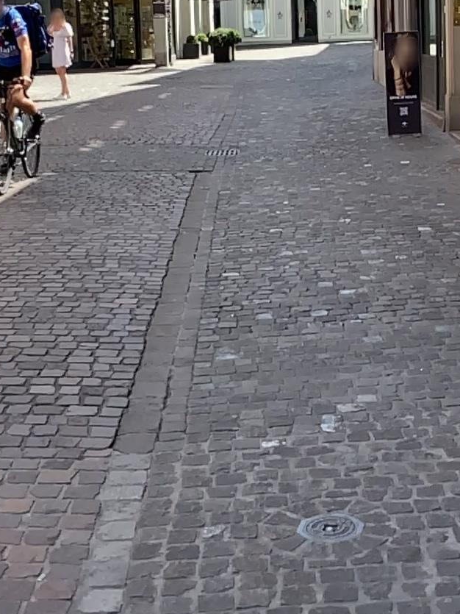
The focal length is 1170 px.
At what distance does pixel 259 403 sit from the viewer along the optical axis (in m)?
4.60

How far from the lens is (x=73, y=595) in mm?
3242

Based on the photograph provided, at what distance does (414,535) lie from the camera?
345 centimetres

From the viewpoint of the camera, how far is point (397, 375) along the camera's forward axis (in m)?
4.80
